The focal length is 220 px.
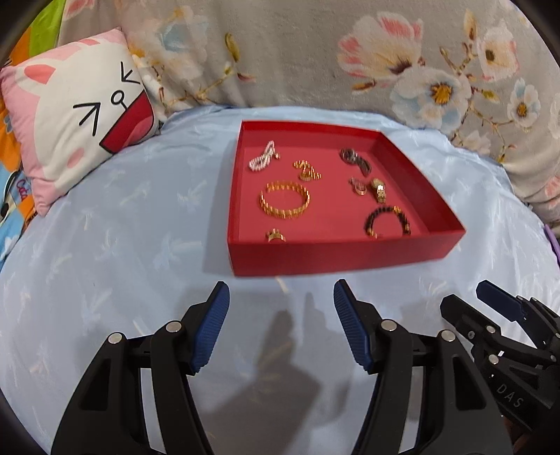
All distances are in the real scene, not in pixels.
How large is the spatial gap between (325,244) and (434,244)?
0.406 ft

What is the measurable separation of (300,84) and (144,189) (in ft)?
1.231

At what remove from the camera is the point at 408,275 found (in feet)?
0.619

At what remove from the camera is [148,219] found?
0.215 m

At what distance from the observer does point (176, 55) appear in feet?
1.061

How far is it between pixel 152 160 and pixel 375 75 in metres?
0.470

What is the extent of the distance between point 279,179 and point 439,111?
463 millimetres

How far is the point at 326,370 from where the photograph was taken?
127 mm

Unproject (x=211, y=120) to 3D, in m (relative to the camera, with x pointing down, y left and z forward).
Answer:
(-0.209, 0.135, 0.368)

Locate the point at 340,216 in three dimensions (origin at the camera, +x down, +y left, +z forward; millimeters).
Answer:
(-12, -69, 240)

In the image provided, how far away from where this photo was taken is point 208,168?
0.291 meters

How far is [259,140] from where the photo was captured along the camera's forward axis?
32.6 centimetres

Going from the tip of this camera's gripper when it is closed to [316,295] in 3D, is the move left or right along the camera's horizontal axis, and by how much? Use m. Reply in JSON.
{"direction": "right", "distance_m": 0.030}

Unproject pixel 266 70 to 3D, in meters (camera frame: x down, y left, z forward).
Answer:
(-0.332, 0.029, 0.368)

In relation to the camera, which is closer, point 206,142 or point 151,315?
point 151,315

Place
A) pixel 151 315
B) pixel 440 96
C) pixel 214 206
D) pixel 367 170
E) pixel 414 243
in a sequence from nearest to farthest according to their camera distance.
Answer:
pixel 151 315
pixel 414 243
pixel 214 206
pixel 367 170
pixel 440 96

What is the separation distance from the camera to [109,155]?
310 mm

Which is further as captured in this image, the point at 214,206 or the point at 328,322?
the point at 214,206

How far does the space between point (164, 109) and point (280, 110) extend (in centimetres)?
30.0

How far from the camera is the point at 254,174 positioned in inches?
11.07

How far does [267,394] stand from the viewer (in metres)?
0.113

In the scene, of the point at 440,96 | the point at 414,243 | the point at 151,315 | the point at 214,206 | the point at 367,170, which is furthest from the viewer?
the point at 440,96

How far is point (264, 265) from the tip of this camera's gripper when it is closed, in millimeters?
37

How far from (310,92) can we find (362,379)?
504 millimetres

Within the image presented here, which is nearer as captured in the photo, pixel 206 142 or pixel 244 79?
pixel 206 142

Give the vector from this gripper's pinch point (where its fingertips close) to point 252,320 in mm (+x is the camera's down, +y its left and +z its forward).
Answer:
(36, 21, 22)

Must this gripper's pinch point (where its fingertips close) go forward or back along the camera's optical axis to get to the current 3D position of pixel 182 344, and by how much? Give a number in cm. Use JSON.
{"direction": "back", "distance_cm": 6.2}
